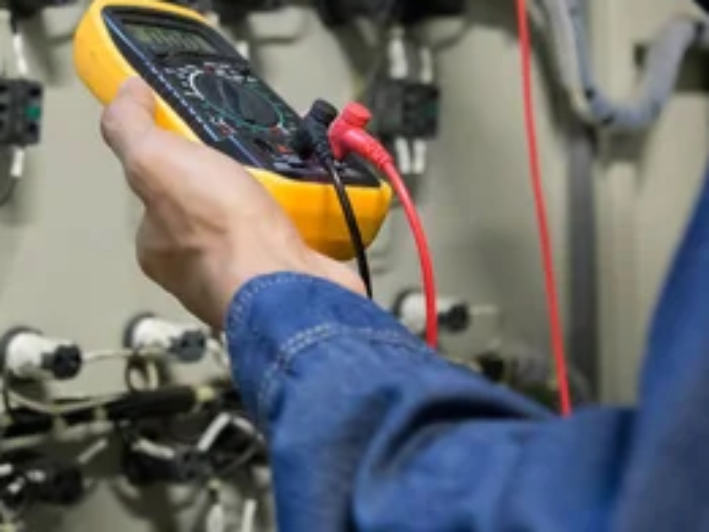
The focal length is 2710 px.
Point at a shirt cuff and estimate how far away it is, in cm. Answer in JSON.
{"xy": [297, 327], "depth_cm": 152.6}
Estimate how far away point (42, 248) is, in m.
2.216
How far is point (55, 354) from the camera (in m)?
2.152
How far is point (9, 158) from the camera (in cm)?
220.1
